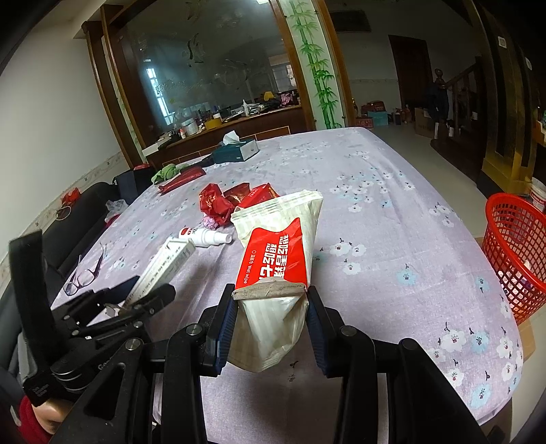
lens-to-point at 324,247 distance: 0.26 metres
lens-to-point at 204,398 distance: 0.14 metres
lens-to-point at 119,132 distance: 1.28 metres
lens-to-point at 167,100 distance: 1.22 metres
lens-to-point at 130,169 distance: 1.39 metres
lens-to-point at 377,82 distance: 3.09 metres
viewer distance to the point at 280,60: 0.94 metres
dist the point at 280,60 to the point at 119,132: 1.39 metres
